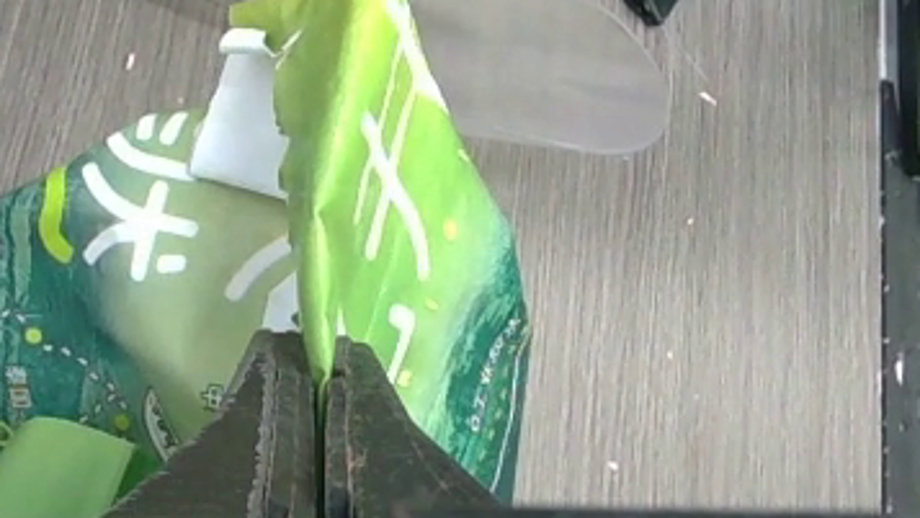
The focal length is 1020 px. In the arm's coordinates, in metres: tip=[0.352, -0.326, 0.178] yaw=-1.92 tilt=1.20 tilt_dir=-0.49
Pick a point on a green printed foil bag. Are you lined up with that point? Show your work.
Green printed foil bag: at (96, 300)
Going straight down, the gripper lands at: (130, 450)
Gap right in the picture ~ -0.029 m
Gap up in the picture ~ 0.012 m
Picture right, in the arm's axes = (cos(yaw), sin(yaw)) = (cos(-1.92), sin(-1.92)) = (-0.342, -0.940)
Picture up, in the arm's axes = (-sin(yaw), cos(yaw)) = (0.940, -0.342)
Move = gap right * picture right + gap up * picture up = -0.029 * (-0.342, -0.940) + 0.012 * (0.940, -0.342) = (0.021, 0.023) m
New position = tip + move = (0.352, -0.326) + (0.021, 0.023) = (0.373, -0.303) m
Distance to move = sqrt(0.021**2 + 0.023**2) = 0.031 m
Lined up (within 0.02 m)? 0.031 >= 0.02, so no
